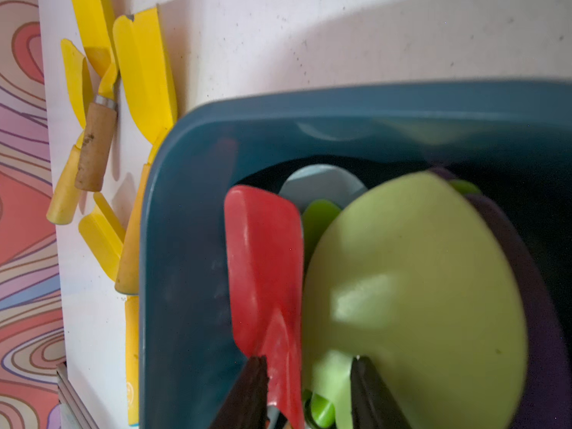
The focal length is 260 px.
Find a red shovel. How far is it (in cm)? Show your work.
Pixel: (261, 217)
Edges: (261, 189), (275, 406)
Size in the image = sqrt((275 - 261)^2 + (406 - 189)^2) = 217 px
True size: about 8.7 cm
Depth = focal length * true size / size in the image = 260 * 8.7 / 217 = 10.4 cm
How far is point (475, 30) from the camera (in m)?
0.09
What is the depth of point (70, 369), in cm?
46.3
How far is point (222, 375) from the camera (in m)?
0.16
